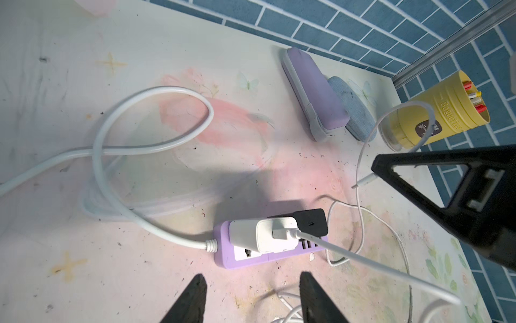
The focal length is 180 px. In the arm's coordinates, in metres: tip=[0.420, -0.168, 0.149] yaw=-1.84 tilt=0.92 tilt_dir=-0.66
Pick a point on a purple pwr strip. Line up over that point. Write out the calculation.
Purple pwr strip: at (224, 255)
Where the gripper would land: (200, 259)
Offset right in the picture ≈ 0.018 m
Offset up in the picture ≈ 0.005 m
Picture right, in the arm's axes = (cos(yaw), sin(yaw)) = (cos(-1.84), sin(-1.84)) = (-0.266, -0.964)
Picture up, in the arm's axes = (-sin(yaw), cos(yaw)) = (0.964, -0.266)
Move = offset right × picture right + offset up × picture up = 0.018 × (-0.266, -0.964) + 0.005 × (0.964, -0.266) = (0.000, -0.019) m
Target = tip + move = (0.420, -0.168) + (0.000, -0.019) = (0.420, -0.187) m
Distance to move = √(0.000² + (-0.019)²) = 0.019 m
Lined up before moving (within 0.02 m)? 0.019 < 0.02, so yes
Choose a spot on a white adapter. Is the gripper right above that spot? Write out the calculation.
White adapter: at (251, 237)
Where the gripper would land: (200, 259)
Offset right in the picture ≈ 0.027 m
Offset up in the picture ≈ 0.020 m
Picture right, in the arm's axes = (cos(yaw), sin(yaw)) = (cos(-1.84), sin(-1.84)) = (-0.266, -0.964)
Picture up, in the arm's axes = (-sin(yaw), cos(yaw)) = (0.964, -0.266)
Move = offset right × picture right + offset up × picture up = 0.027 × (-0.266, -0.964) + 0.020 × (0.964, -0.266) = (0.012, -0.031) m
Target = tip + move = (0.420, -0.168) + (0.012, -0.031) = (0.432, -0.199) m
Distance to move = √(0.012² + (-0.031)²) = 0.033 m
Lined up (within 0.02 m)? 0.033 ≥ 0.02, so no
